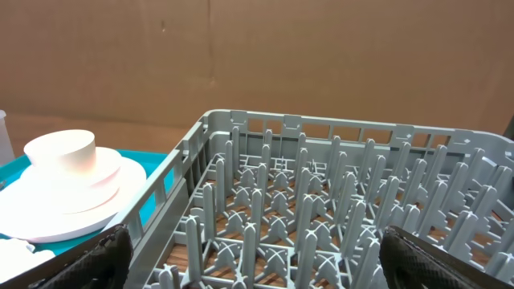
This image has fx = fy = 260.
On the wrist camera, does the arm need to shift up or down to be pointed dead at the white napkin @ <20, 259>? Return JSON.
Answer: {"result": "down"}
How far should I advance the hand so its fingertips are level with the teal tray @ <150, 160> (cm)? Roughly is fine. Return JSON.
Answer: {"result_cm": 35}
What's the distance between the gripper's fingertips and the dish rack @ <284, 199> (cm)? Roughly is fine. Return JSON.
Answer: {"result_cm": 27}
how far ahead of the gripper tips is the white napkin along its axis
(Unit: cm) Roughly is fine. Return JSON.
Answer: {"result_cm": 12}
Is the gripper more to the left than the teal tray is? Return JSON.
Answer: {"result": false}
